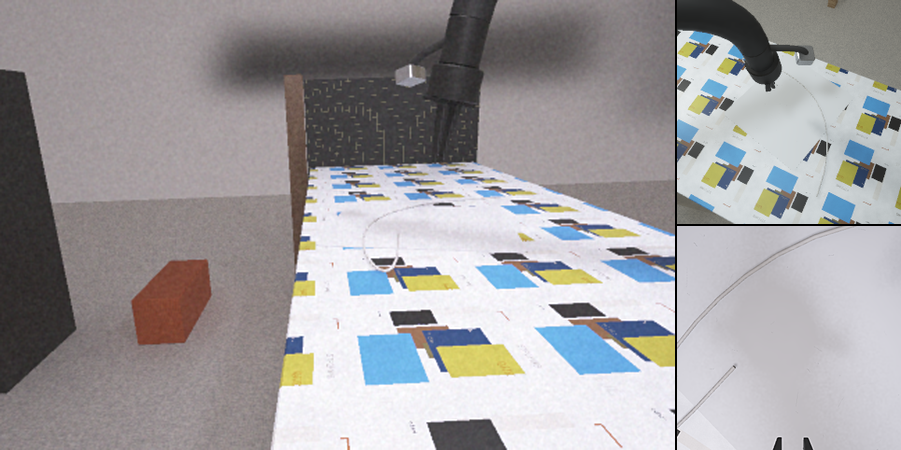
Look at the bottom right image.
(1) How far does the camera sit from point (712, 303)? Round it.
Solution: Point (712, 303) sits about 25 centimetres away.
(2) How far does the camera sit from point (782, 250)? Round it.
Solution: Point (782, 250) sits about 23 centimetres away.
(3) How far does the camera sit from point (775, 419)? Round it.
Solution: Point (775, 419) sits about 26 centimetres away.
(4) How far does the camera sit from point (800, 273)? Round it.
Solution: Point (800, 273) sits about 24 centimetres away.
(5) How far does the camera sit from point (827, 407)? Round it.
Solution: Point (827, 407) sits about 25 centimetres away.
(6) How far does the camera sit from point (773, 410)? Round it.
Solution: Point (773, 410) sits about 26 centimetres away.
